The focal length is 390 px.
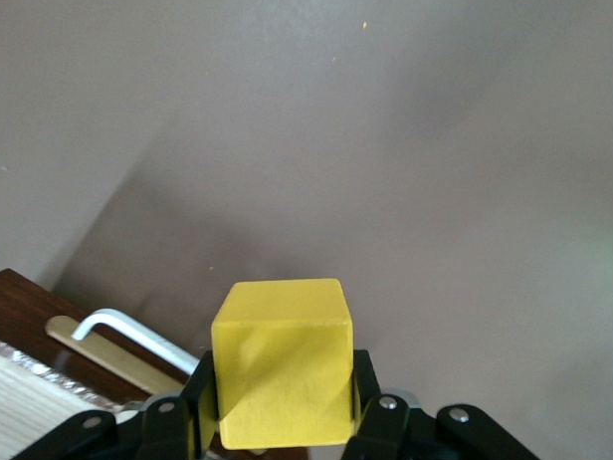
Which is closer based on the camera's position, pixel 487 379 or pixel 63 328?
pixel 63 328

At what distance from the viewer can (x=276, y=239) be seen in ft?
1.45

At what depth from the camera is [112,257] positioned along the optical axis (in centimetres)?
43.4

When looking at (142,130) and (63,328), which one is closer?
(63,328)

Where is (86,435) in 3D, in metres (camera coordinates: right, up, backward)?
(-0.058, -0.054, -0.101)

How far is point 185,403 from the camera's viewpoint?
117 mm

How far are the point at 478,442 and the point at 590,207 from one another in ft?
1.57

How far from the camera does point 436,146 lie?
0.43m

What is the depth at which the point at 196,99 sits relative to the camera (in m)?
0.40

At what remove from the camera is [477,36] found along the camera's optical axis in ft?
1.32

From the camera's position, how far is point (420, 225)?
0.45 metres

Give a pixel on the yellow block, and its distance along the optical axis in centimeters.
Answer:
(282, 361), 13.4 centimeters

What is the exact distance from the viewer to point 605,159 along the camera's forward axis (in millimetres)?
443

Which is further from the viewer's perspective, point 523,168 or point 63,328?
point 523,168

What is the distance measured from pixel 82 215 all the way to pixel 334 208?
277mm

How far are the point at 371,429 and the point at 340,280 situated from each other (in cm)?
35.8

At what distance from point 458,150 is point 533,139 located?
0.09m

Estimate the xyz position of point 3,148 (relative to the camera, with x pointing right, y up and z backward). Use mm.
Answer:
(-313, 84, -398)
